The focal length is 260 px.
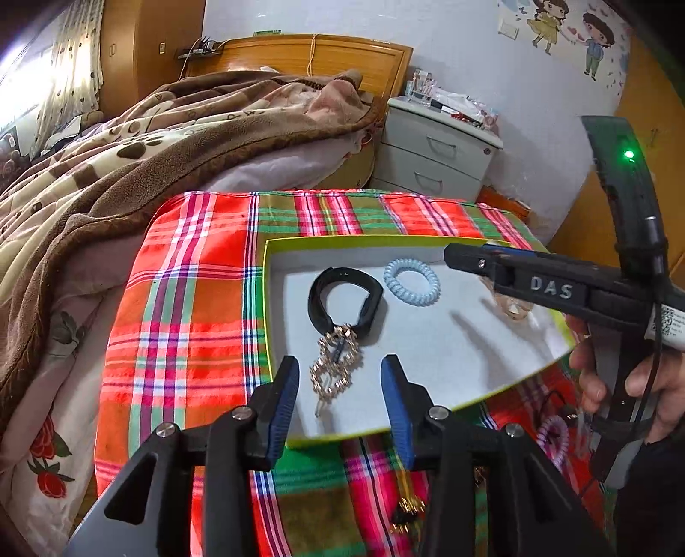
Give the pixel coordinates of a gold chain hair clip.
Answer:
(337,371)

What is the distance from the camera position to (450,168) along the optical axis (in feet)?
2.476

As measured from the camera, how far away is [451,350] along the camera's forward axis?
0.194m

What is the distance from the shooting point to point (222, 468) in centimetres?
5.3

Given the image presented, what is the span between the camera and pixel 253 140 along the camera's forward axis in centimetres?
41.8

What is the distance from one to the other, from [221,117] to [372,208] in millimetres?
692

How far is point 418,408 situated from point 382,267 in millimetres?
171

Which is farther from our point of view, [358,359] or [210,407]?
[358,359]

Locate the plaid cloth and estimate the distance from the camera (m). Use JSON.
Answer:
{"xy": [189, 309], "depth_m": 0.180}

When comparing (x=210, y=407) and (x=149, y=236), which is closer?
(x=210, y=407)

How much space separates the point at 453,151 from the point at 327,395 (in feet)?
2.803

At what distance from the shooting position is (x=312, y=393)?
158 millimetres

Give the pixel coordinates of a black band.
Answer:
(345,300)

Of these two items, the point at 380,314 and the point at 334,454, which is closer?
the point at 334,454

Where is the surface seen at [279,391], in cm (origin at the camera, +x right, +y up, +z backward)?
(-2.2, -3.6, -9.1)

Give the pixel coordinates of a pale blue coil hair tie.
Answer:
[412, 285]

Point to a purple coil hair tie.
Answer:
(553, 438)

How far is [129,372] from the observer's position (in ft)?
0.449

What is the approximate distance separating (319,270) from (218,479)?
19.0 cm

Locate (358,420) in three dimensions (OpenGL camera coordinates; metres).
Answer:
(0.012, -0.078, -0.151)

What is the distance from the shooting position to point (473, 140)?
0.658 m

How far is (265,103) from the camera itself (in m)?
0.727
